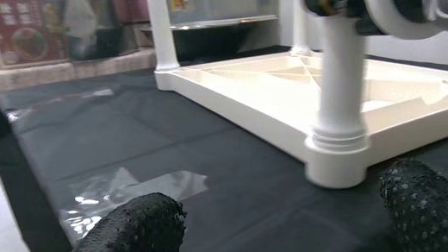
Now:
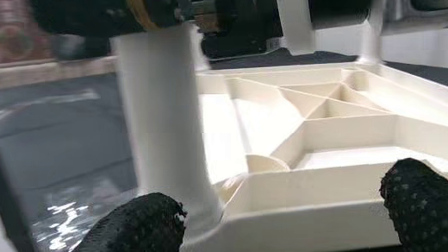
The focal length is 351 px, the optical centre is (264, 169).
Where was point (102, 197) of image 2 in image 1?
[122, 187]
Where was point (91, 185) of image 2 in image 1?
[112, 176]
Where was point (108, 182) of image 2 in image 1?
[126, 174]
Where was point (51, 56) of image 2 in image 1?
[65, 57]
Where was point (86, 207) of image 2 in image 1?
[108, 196]
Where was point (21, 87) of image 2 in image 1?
[40, 86]
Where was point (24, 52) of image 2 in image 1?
[40, 52]
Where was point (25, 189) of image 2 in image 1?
[51, 180]
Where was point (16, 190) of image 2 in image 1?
[43, 180]
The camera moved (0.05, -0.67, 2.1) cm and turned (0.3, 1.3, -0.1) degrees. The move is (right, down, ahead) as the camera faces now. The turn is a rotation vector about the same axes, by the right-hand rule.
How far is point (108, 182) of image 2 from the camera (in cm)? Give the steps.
Same point in image 1: (126, 174)
Lens distortion: small
With the camera's turn undone = (126, 174) rotated by (-0.3, -1.3, 0.1) degrees = (117, 176)
Disparity in x = 117 - 108 = 9 px, too small to triangulate
Depth ≈ 31.7 cm
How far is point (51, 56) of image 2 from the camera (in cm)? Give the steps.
Same point in image 1: (65, 57)
Lens distortion: small
With the camera's turn undone = (65, 57) rotated by (-0.3, -1.3, 0.1) degrees = (55, 57)
Disparity in x = 55 - 51 = 4 px, too small to triangulate
Depth ≈ 104.8 cm
